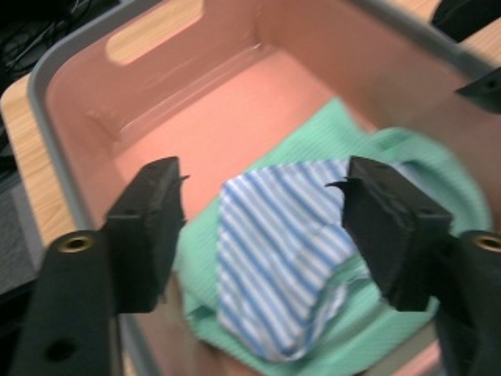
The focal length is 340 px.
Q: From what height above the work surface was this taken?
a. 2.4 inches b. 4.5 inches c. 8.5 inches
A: c. 8.5 inches
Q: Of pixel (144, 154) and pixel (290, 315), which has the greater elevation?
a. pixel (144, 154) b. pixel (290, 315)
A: b. pixel (290, 315)
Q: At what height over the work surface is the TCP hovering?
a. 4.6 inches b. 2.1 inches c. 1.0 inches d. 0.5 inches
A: a. 4.6 inches
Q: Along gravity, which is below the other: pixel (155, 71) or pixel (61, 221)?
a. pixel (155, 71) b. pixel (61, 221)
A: b. pixel (61, 221)
